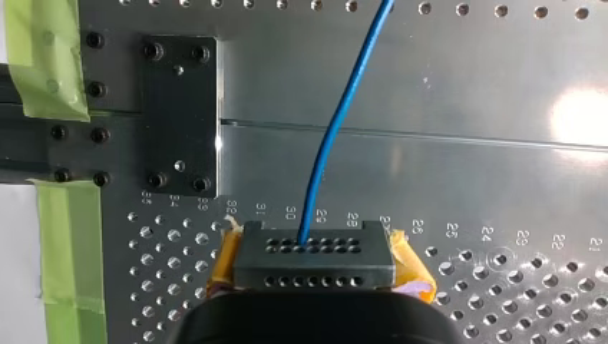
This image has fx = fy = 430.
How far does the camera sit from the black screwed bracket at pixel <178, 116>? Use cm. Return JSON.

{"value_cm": 27.3}

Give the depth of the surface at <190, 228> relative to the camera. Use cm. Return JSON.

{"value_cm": 29.3}

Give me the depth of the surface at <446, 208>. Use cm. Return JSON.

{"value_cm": 26.0}

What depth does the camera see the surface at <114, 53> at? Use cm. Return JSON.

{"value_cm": 27.5}

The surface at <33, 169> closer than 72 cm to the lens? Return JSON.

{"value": true}

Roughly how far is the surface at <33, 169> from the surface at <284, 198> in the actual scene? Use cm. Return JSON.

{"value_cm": 18.3}

